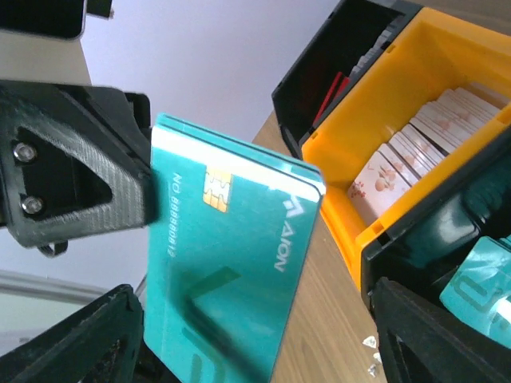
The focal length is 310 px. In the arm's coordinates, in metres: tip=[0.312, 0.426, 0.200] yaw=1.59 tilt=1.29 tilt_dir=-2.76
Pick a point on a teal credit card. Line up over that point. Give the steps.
Teal credit card: at (240, 203)
Spot straight below the gripper: (258, 300)
Gap right in the picture ≈ 0.024 m, after correcting for the viewing angle (in raw pixels, the point is left of the landing spot)
Gap up in the picture ≈ 0.012 m
Picture right, in the arm's axes = (cos(yaw), sin(yaw)) = (cos(1.59), sin(1.59)) = (-0.019, 1.000)
Picture up, in the arm's axes = (-sin(yaw), cos(yaw)) = (-1.000, -0.019)
Move = gap right × picture right + gap up × picture up = 0.024 × (-0.019, 1.000) + 0.012 × (-1.000, -0.019) = (-0.012, 0.024) m
Target = tip + move = (0.312, 0.426) + (-0.012, 0.024) = (0.300, 0.450) m
Length of the move = √((-0.012)² + 0.024²) = 0.027 m
Lined up before the move (within 0.02 m)? 0.027 ≥ 0.02, so no
